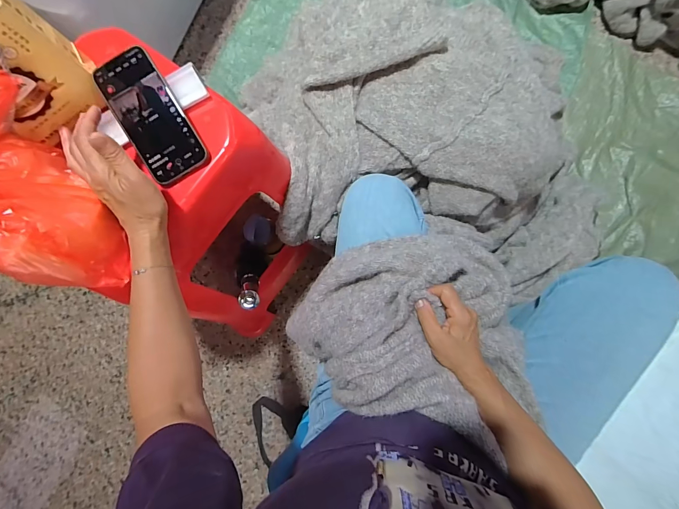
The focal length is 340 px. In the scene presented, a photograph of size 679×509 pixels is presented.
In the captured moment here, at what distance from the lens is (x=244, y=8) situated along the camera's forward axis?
40.04 inches

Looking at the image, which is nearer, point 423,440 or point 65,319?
point 423,440

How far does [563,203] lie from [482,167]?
266mm

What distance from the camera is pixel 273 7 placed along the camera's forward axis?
1005 mm

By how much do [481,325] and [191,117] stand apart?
1.634 feet

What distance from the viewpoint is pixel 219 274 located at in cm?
92.4

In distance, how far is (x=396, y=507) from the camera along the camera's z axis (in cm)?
28.2

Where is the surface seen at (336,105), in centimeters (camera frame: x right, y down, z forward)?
(-0.6, -26.8, 62.1)

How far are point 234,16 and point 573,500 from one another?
1300 mm

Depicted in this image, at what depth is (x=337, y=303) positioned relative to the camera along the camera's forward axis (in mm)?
473

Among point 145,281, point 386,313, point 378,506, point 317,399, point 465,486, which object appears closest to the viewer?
point 378,506

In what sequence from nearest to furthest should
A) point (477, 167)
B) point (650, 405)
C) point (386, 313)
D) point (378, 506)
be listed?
point (378, 506)
point (386, 313)
point (477, 167)
point (650, 405)

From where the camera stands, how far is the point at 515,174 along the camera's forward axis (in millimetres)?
612

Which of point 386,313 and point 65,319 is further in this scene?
point 65,319

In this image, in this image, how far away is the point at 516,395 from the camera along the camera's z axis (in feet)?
1.534

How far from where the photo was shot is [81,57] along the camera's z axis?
0.449 m

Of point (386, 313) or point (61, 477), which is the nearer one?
point (386, 313)

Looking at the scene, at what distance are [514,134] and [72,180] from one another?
2.129ft

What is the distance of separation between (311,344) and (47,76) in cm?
44.7

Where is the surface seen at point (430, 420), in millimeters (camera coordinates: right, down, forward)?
(109, 199, 411)

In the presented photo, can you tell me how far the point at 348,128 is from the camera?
2.007ft

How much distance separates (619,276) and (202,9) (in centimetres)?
124.4

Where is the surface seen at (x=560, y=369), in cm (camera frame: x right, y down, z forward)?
(30.7, 16.0, 47.8)
